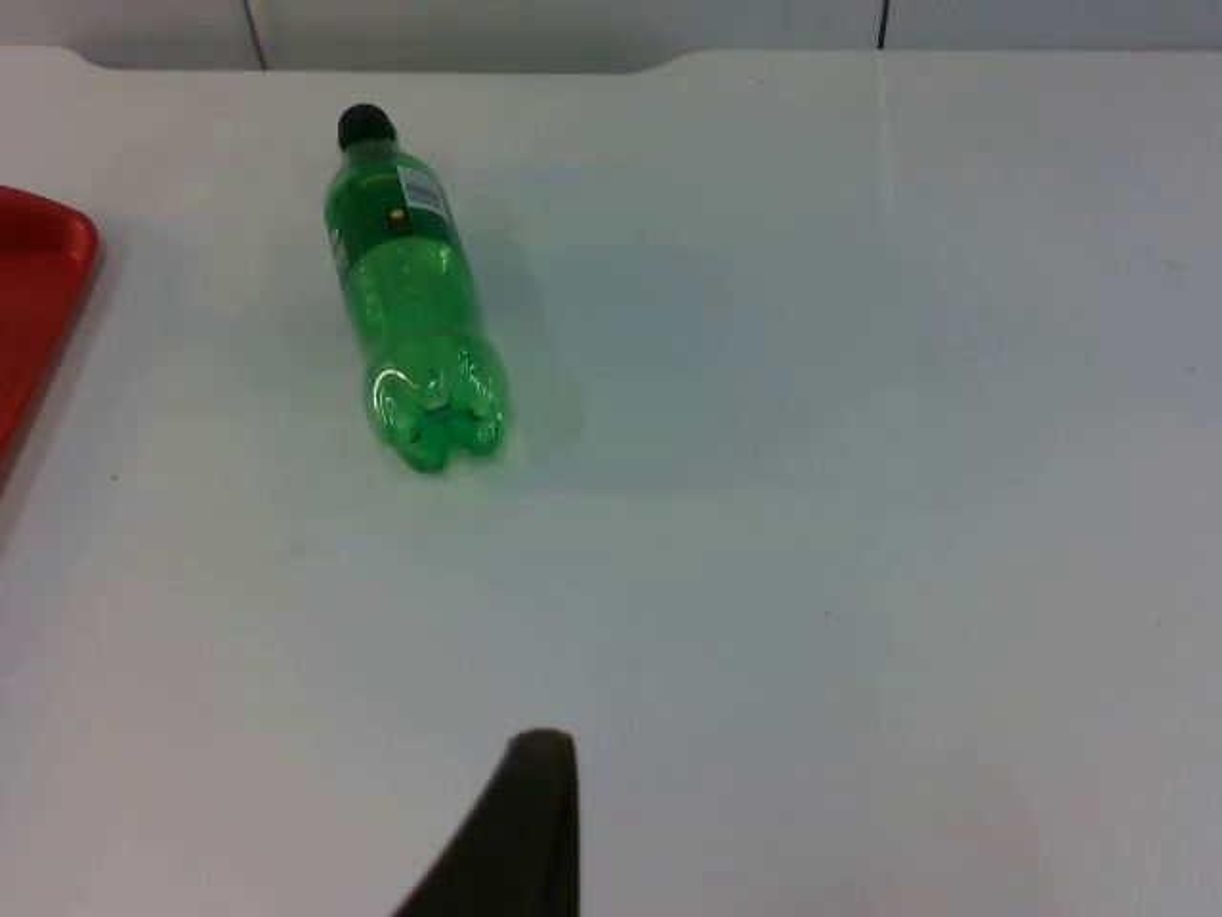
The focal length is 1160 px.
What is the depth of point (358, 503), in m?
0.508
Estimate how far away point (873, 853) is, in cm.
39.9
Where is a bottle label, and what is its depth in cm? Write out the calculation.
Pixel: (392, 201)
Edge pixels: (329, 235), (443, 197)
Apparent size = sqrt((443 - 329)^2 + (235 - 197)^2) = 120 px
True size: about 5.6 cm
Depth = focal length * true size / apparent size = 1160 * 5.6 / 120 = 54.1 cm
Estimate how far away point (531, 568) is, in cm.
48.2
